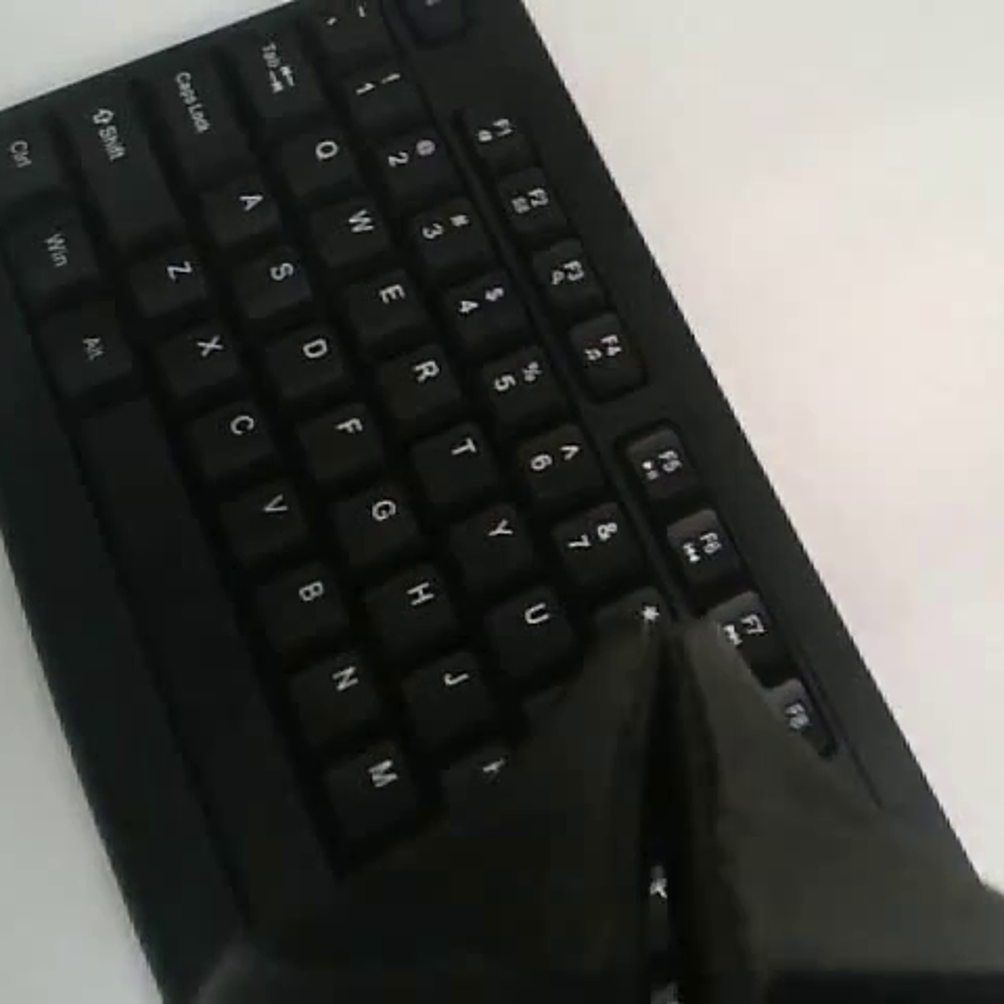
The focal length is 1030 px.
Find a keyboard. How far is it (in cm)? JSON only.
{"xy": [354, 413], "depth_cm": 20.8}
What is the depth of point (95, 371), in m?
0.209
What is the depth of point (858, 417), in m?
0.238
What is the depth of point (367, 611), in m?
0.199
